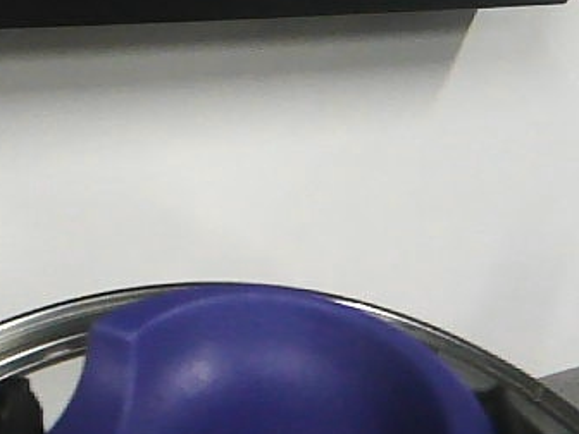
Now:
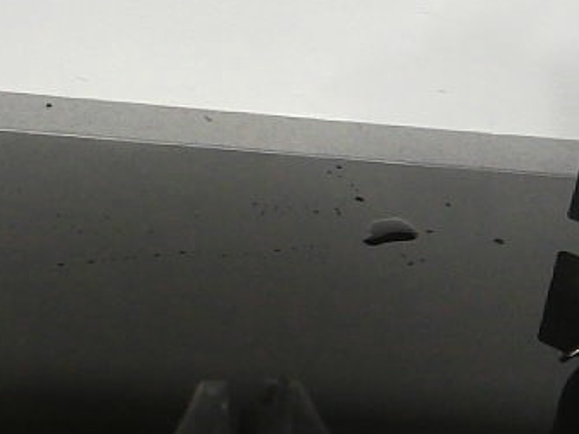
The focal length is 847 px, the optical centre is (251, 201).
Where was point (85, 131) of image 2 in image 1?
out of view
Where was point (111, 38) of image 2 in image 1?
out of view
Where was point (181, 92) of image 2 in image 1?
out of view
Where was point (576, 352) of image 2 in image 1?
out of view
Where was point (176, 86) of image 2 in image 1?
out of view
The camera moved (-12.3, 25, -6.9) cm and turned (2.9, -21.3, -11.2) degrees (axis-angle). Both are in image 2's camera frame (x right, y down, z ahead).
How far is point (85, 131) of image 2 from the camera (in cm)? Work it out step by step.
Same point in image 1: out of view, so can't triangulate
Depth by eye ≈ 50.4 cm
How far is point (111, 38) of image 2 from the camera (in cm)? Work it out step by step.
Same point in image 1: out of view, so can't triangulate
Depth by eye ≈ 55.1 cm
